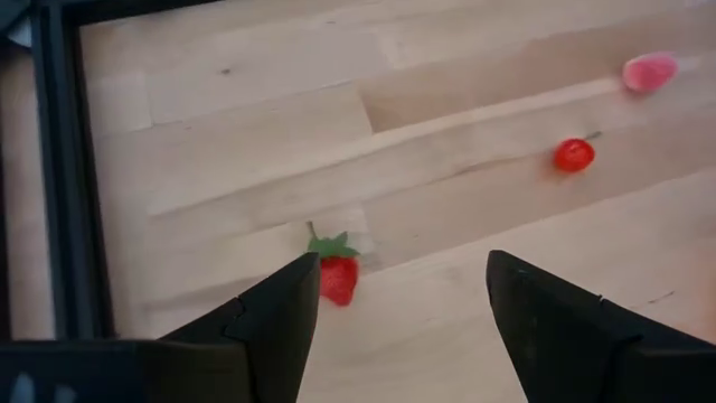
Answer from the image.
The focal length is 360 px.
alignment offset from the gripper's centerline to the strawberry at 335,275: Left by 26 mm and down by 58 mm.
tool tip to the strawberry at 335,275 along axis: 92 mm.
